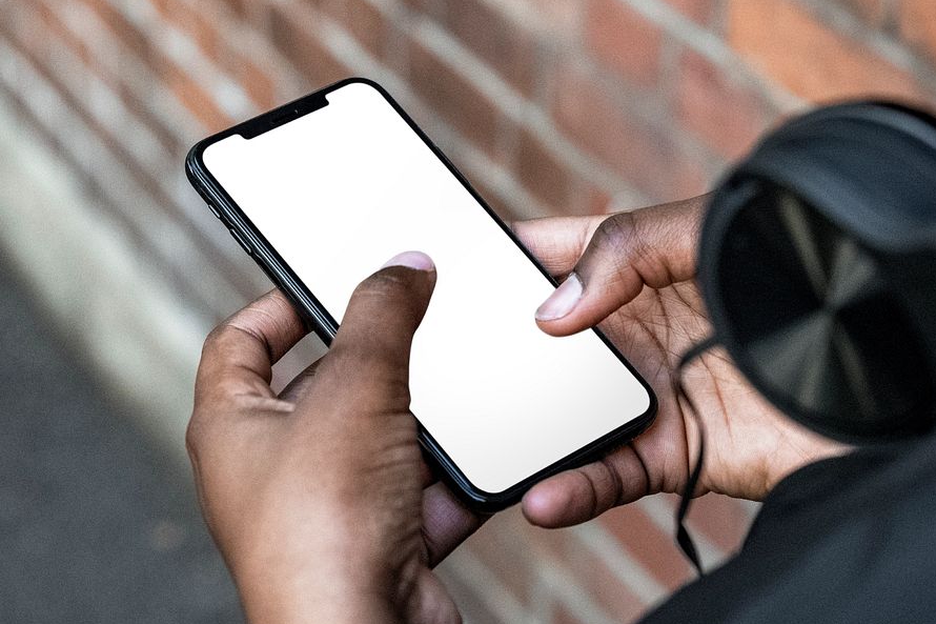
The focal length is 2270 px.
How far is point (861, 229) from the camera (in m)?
0.472
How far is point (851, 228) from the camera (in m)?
0.473
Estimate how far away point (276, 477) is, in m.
0.612
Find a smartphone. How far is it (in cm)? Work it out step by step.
Location: (480, 300)
Edge pixels: (259, 117), (596, 458)
Apparent size = √((596 − 259)² + (458 − 117)²) = 479 px
True size ≈ 15.5 cm
Depth = focal length × true size ÷ apparent size = 2270 × 15.5 ÷ 479 = 73.5 cm
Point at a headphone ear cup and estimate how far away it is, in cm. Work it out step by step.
Location: (842, 267)
Edge pixels: (827, 435), (858, 103)
Apparent size = √((858 − 827)² + (435 − 103)²) = 333 px
True size ≈ 7.2 cm
Depth = focal length × true size ÷ apparent size = 2270 × 7.2 ÷ 333 = 49.1 cm
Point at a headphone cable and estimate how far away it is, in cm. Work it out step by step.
Location: (697, 464)
Edge pixels: (695, 344), (697, 574)
Apparent size = √((697 − 695)² + (574 − 344)²) = 230 px
True size ≈ 6.0 cm
Depth = focal length × true size ÷ apparent size = 2270 × 6.0 ÷ 230 = 59.2 cm
